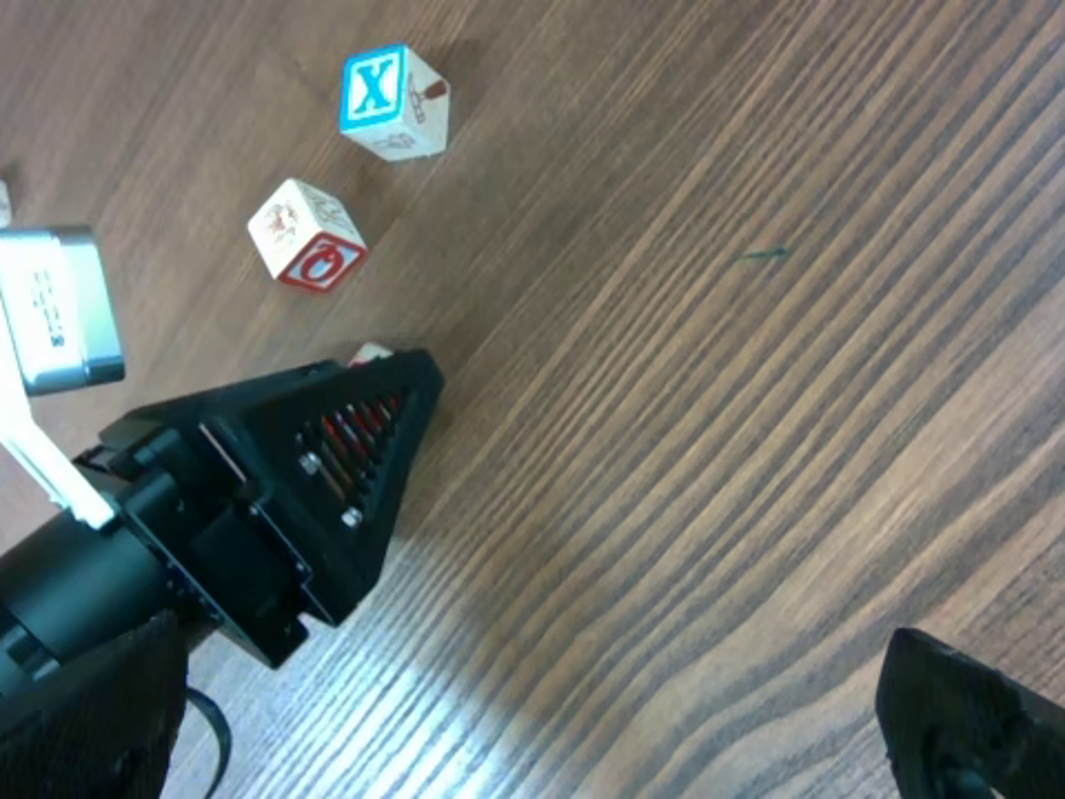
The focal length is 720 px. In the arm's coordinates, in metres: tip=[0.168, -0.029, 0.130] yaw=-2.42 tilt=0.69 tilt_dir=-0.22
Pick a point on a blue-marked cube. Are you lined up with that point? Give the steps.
Blue-marked cube: at (393, 87)
Spot straight below the gripper: (736, 558)
Error right in the image ≈ -0.111 m
Error up in the image ≈ 0.166 m
Image right, in the arm's axes = (cos(yaw), sin(yaw)) = (cos(-2.42), sin(-2.42)) = (-0.751, -0.661)
Image up, in the arm's axes = (-sin(yaw), cos(yaw)) = (0.661, -0.751)
Move = error right · image right + error up · image up = -0.111 · (-0.751, -0.661) + 0.166 · (0.661, -0.751) = (0.193, -0.051) m
Goal = tip + move = (0.168, -0.029) + (0.193, -0.051) = (0.361, -0.080) m
Length of the move = √(0.193² + (-0.051)²) = 0.200 m
Lined up (within 0.02 m)? 0.200 ≥ 0.02, so no
